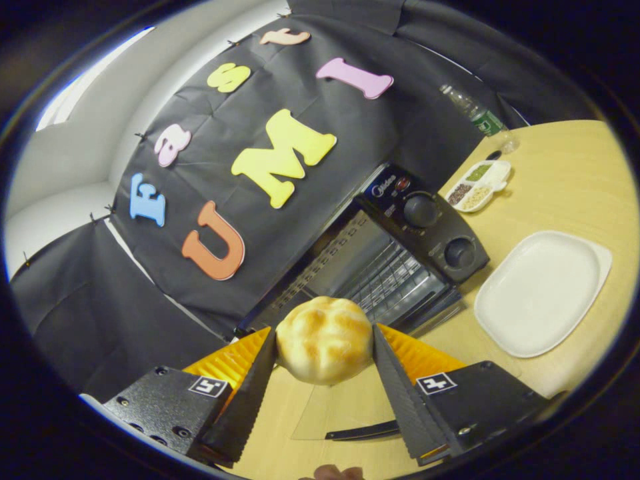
### For this image, determine the depth of pixel (503,241).
A) 0.218 m B) 0.363 m C) 0.079 m D) 0.131 m
A

### For this image, determine the depth of pixel (434,160).
A) 2.291 m B) 1.179 m C) 0.607 m D) 0.312 m
C

### For this image, determine the depth of pixel (215,234).
A) 0.818 m B) 1.397 m
A

### For this image, determine the depth of pixel (151,173).
A) 0.801 m B) 0.496 m
A

### For this image, determine the depth of pixel (470,181).
A) 0.155 m B) 0.614 m C) 0.245 m D) 0.388 m
D

### For this image, determine the depth of pixel (387,137).
A) 0.924 m B) 0.616 m C) 1.386 m
B

### Estimate the distance that separates pixel (151,173) and pixel (434,160).
A) 1.287 m B) 0.588 m
A

